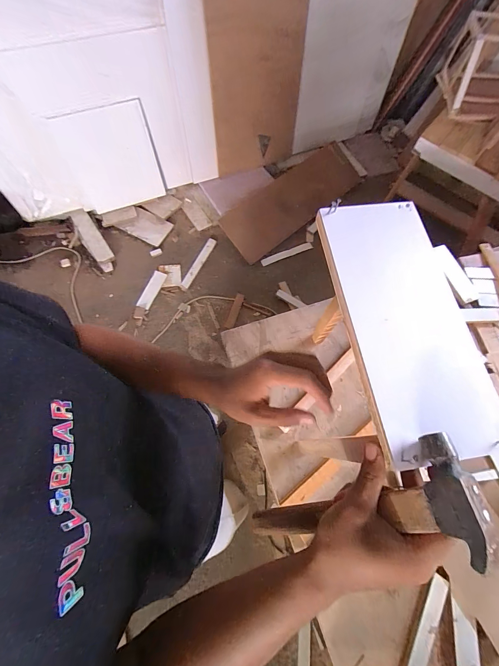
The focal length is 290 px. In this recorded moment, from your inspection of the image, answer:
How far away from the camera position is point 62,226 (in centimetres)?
169.6

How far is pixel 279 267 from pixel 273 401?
3.858 ft

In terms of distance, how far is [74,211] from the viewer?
67.28 inches

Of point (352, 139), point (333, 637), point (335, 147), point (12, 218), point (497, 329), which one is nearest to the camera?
point (333, 637)

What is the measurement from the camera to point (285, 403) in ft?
2.356

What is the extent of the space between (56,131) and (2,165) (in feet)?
1.049

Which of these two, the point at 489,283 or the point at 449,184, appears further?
the point at 449,184

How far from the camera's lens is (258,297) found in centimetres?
166.7

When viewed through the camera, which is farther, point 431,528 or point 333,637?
point 333,637

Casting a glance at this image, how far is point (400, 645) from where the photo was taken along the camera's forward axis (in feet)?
1.873

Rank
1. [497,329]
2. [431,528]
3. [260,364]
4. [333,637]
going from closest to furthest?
[431,528], [260,364], [333,637], [497,329]

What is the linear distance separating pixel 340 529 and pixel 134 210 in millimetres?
1910

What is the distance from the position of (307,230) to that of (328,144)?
601 mm

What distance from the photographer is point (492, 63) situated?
62.49 inches

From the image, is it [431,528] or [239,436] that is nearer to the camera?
[431,528]

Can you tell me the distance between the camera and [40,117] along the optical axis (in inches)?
55.02

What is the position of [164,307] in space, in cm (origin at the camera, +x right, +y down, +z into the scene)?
(-47.2, -14.0, 161.3)

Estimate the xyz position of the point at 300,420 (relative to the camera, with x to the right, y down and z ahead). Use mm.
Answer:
(55, 95, 313)

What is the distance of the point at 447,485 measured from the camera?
0.724 feet

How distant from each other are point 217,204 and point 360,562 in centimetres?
189.6

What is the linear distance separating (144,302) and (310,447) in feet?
4.120

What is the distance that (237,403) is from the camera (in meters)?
0.326

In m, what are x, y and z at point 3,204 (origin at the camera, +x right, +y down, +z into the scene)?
(-1.342, -0.697, 1.579)
